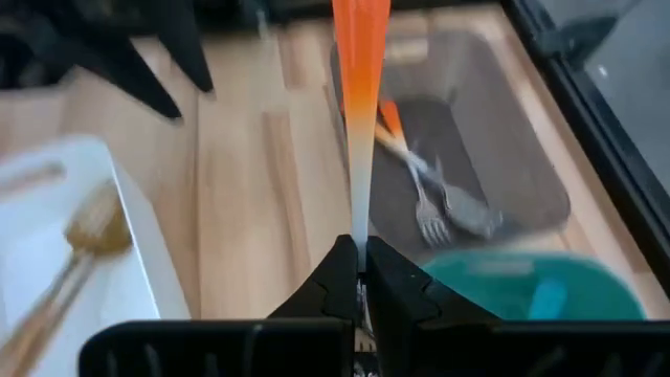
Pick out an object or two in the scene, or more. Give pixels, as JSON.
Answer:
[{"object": "orange-handled utensil", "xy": [359, 63]}]

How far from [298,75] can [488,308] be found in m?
0.294

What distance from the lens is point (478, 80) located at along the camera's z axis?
0.382 meters

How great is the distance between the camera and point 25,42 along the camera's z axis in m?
0.192

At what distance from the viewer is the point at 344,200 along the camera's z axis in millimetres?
314

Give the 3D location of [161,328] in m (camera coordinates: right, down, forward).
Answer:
(-0.017, 0.014, 0.035)

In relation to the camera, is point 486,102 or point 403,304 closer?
point 403,304

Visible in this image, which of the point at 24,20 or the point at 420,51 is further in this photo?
the point at 420,51

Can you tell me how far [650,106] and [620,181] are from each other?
13.2 centimetres

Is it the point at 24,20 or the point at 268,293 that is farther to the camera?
the point at 268,293

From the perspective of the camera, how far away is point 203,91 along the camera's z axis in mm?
207

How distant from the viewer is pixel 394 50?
1.294 feet

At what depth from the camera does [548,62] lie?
1.242 feet

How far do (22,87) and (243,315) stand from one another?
0.708 feet

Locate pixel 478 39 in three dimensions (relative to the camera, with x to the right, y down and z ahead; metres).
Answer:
(0.179, -0.185, 0.411)

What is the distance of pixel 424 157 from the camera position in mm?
332

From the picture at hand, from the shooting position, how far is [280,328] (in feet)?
0.114

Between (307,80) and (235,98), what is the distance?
8.1 centimetres
